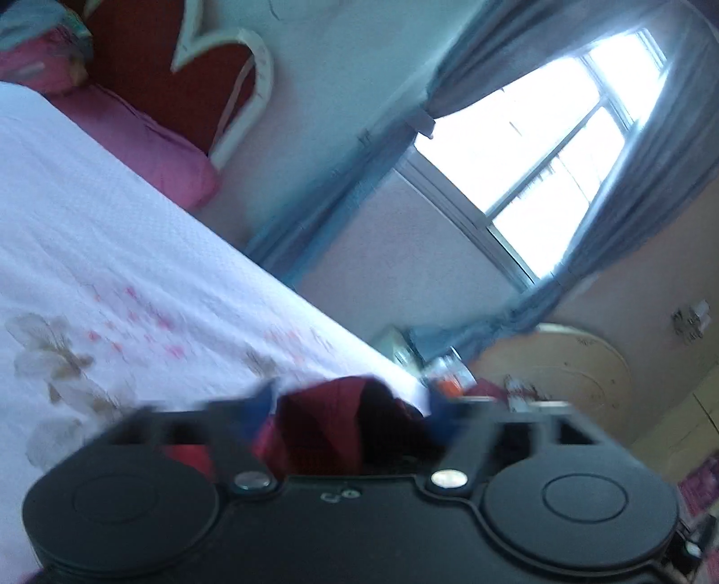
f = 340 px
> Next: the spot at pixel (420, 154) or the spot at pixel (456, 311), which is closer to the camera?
The spot at pixel (420, 154)
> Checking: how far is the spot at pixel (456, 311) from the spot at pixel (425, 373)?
30.7 cm
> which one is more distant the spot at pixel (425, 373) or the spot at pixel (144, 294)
The spot at pixel (425, 373)
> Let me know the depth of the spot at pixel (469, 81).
80.5 cm
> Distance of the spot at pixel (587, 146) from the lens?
103.1 cm
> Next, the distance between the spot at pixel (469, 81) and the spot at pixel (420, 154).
34.9 cm
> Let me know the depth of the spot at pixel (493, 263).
129.0 cm
